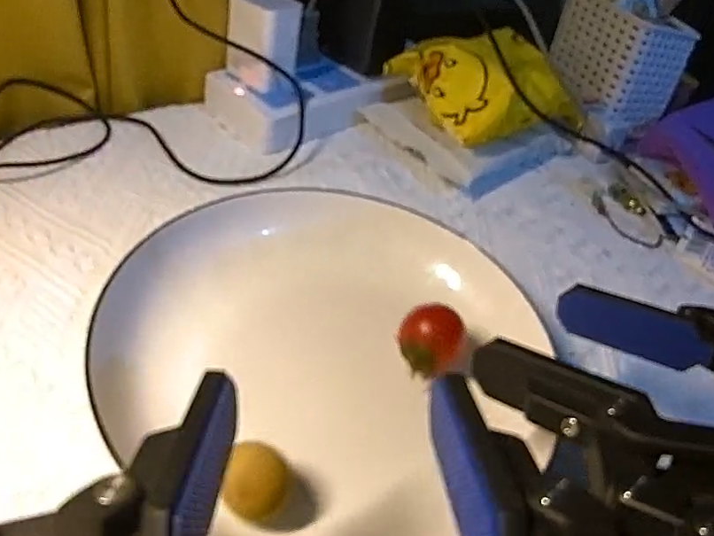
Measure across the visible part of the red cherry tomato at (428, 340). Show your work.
Physical size ≈ 2.7 cm
Opposite edges: (404, 358), (461, 318)
Size in the image = √((461 − 404)² + (358 − 318)²) = 70 px
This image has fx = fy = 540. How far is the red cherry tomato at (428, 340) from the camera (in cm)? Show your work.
Distance = focal length × physical size ÷ size in the image = 540 × 2.7 ÷ 70 = 20.8 cm
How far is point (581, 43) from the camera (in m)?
0.40
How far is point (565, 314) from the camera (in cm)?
18.4
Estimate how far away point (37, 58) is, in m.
0.29
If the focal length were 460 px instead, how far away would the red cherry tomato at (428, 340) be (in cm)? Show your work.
Distance = focal length × physical size ÷ size in the image = 460 × 2.7 ÷ 70 = 17.7 cm
